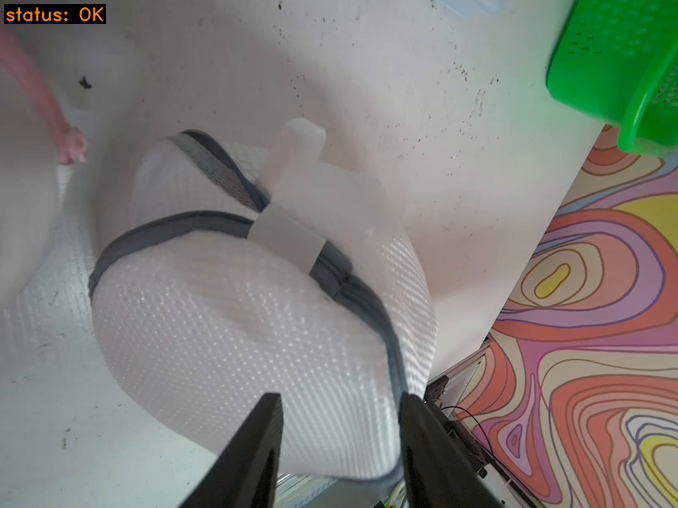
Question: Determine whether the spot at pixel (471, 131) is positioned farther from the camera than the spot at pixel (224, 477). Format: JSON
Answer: {"value": true}

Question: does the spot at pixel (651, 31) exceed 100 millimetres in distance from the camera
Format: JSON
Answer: {"value": true}

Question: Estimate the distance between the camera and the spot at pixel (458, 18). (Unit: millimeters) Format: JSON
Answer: {"value_mm": 200}

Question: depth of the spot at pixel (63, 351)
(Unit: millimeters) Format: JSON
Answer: {"value_mm": 152}

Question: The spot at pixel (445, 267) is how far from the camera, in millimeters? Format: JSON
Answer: {"value_mm": 379}

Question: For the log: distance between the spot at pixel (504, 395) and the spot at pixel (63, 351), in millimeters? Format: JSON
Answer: {"value_mm": 887}

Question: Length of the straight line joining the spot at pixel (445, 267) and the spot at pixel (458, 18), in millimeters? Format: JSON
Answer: {"value_mm": 256}

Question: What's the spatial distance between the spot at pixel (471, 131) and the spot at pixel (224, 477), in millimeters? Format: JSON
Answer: {"value_mm": 304}

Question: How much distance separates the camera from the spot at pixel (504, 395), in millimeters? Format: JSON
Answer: {"value_mm": 749}

